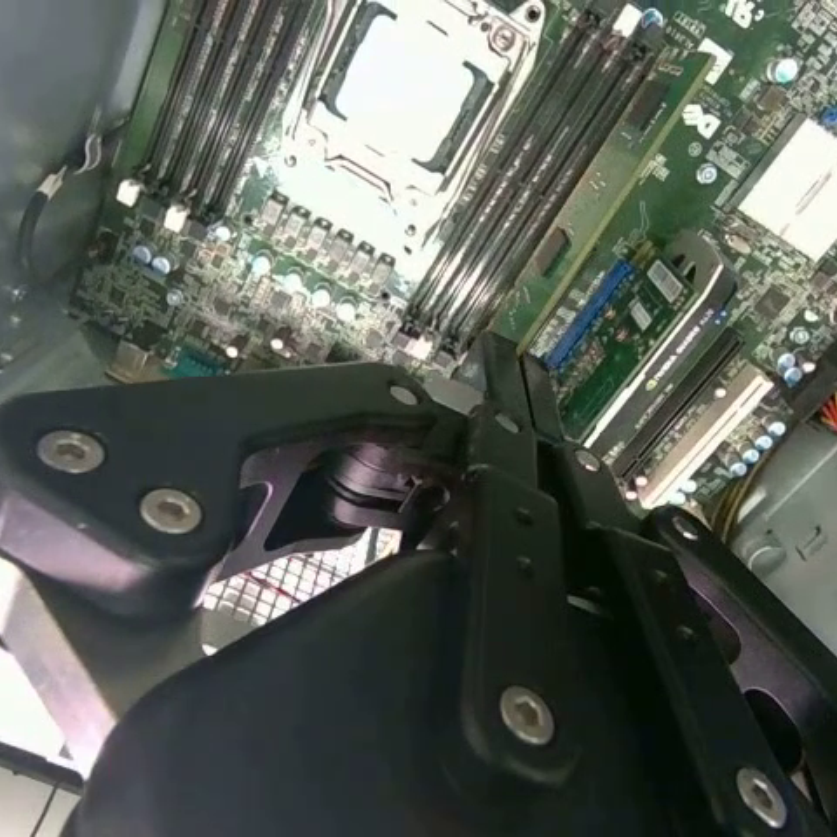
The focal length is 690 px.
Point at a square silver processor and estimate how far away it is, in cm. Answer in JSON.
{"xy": [415, 82], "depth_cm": 26.1}
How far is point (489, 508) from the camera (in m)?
0.09
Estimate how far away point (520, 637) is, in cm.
7.4
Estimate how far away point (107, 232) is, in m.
0.30
